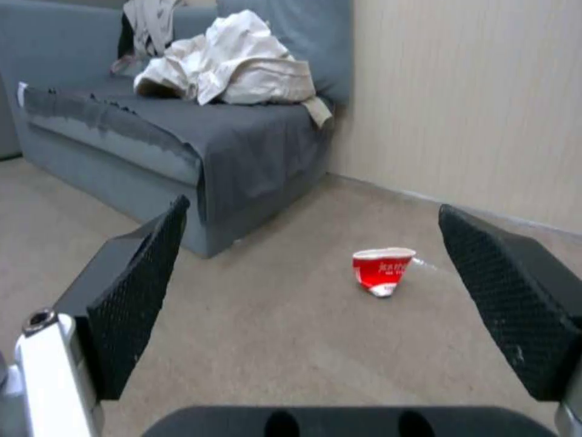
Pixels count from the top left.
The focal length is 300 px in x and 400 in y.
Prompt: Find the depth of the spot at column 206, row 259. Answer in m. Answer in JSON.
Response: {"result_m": 0.863}

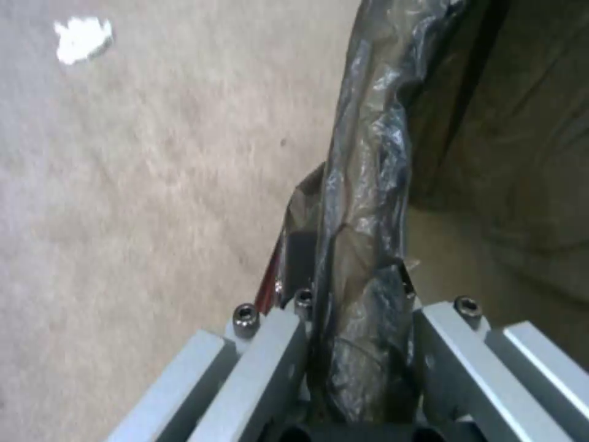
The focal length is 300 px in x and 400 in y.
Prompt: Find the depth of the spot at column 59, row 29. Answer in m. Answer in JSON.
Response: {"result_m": 0.516}

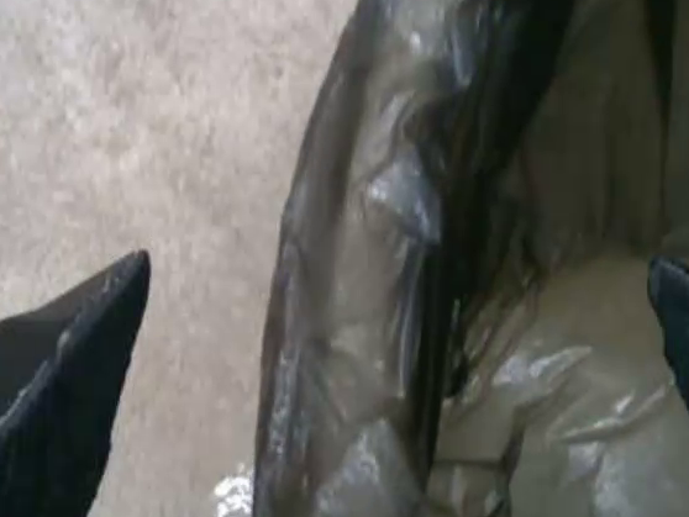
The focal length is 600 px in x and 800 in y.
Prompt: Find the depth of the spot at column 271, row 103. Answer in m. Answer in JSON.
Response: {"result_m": 0.422}

